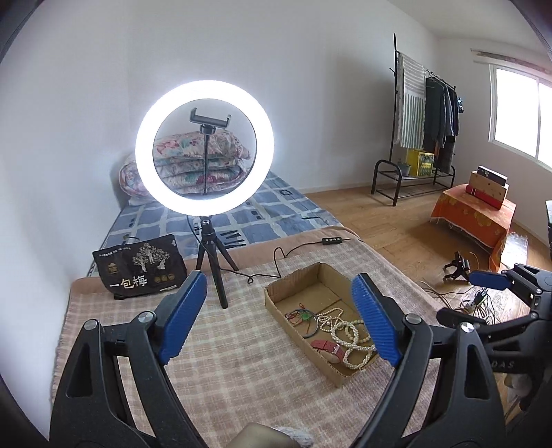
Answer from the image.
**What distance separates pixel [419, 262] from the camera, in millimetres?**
1045 millimetres from the camera.

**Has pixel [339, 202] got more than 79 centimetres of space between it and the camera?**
yes

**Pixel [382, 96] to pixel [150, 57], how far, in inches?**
The distance is about 85.6 inches.

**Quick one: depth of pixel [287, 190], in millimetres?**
Looks like 1177 millimetres.

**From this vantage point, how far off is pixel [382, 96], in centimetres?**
Pixel [382, 96] sits about 178.3 centimetres away.

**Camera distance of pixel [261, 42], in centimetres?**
Depth: 121.1 centimetres.

